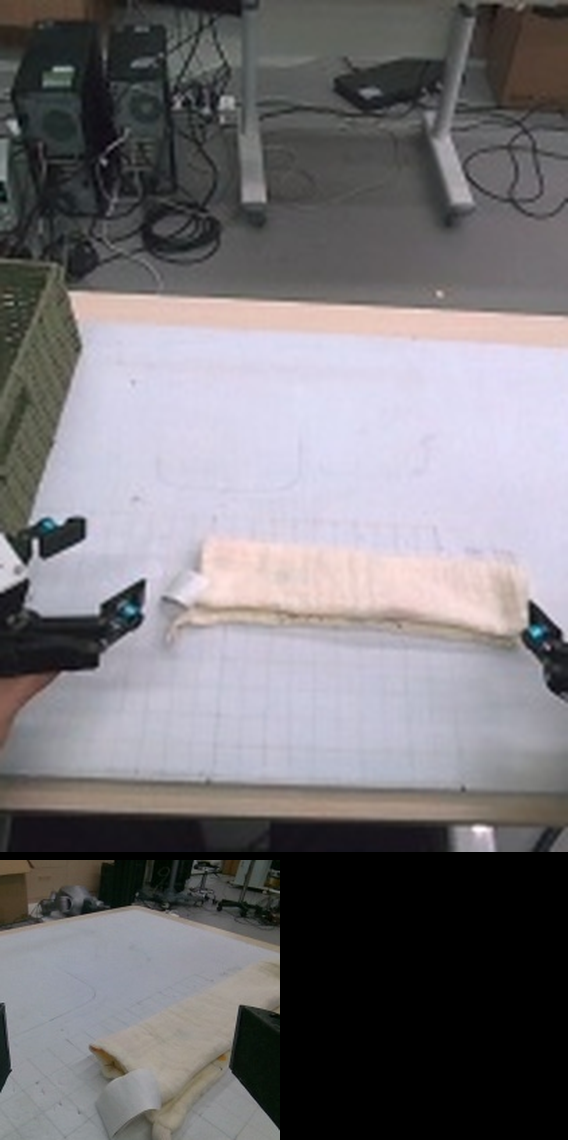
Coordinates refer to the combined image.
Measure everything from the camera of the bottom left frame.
Input: From the camera's point of view, is the spot at x=42, y=913 more than 600 centimeters away?
Output: No.
Input: What depth would a depth sensor at the camera report for the spot at x=240, y=937, in cm? A rough figure will do.
Output: 60 centimeters.
Input: How much distance separates the camera from the spot at x=84, y=900, in cm? A rough figure will do.
Output: 252 centimeters.
